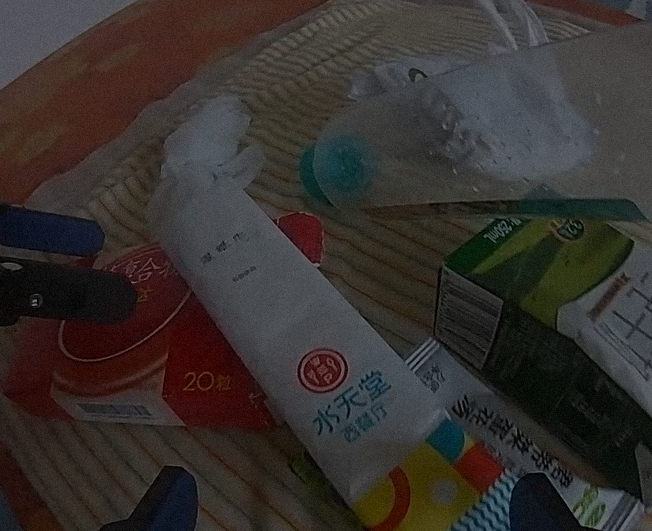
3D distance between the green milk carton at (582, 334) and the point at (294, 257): 9.8 centimetres
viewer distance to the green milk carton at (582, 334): 13.2 centimetres
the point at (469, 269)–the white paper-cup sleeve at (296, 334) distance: 5.9 centimetres
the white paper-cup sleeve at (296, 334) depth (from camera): 15.2 centimetres
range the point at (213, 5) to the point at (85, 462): 60.1 centimetres
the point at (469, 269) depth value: 15.7 centimetres
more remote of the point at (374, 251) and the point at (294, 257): The point at (374, 251)
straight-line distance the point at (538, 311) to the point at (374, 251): 9.5 centimetres
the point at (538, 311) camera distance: 14.2 centimetres
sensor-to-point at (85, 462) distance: 18.5 centimetres
